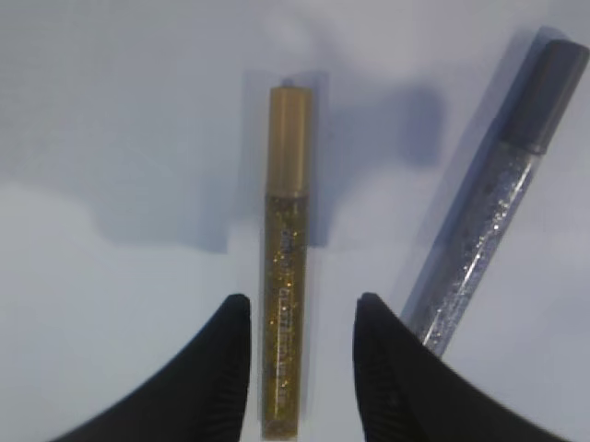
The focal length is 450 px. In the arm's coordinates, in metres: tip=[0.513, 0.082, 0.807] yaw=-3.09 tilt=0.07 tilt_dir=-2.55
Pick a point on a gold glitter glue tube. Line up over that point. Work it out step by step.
Gold glitter glue tube: pixel (286, 277)
Going straight down, the gripper lands at: (298, 275)
Offset right in the image ≈ -0.004 m
Offset up in the image ≈ 0.000 m
Image right, in the arm's axes = (cos(yaw), sin(yaw)) = (cos(-3.09), sin(-3.09)) = (-0.999, -0.052)
Image up, in the arm's axes = (-sin(yaw), cos(yaw)) = (0.052, -0.999)
Move = offset right · image right + offset up · image up = -0.004 · (-0.999, -0.052) + 0.000 · (0.052, -0.999) = (0.004, 0.000) m
New position = tip + move = (0.513, 0.082) + (0.004, 0.000) = (0.517, 0.082) m
Distance to move = √(0.004² + 0.000²) = 0.004 m
Already lined up (within 0.02 m)? 0.004 < 0.02, so yes
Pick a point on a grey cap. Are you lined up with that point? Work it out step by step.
Grey cap: pixel (546, 97)
Going straight down, the gripper lands at: (298, 275)
Offset right in the image ≈ 0.074 m
Offset up in the image ≈ 0.056 m
Image right, in the arm's axes = (cos(yaw), sin(yaw)) = (cos(-3.09), sin(-3.09)) = (-0.999, -0.052)
Image up, in the arm's axes = (-sin(yaw), cos(yaw)) = (0.052, -0.999)
Move = offset right · image right + offset up · image up = 0.074 · (-0.999, -0.052) + 0.056 · (0.052, -0.999) = (-0.071, -0.060) m
New position = tip + move = (0.513, 0.082) + (-0.071, -0.060) = (0.442, 0.022) m
Distance to move = √((-0.071)² + (-0.060)²) = 0.093 m
Lined up (within 0.02 m)? 0.093 ≥ 0.02, so no
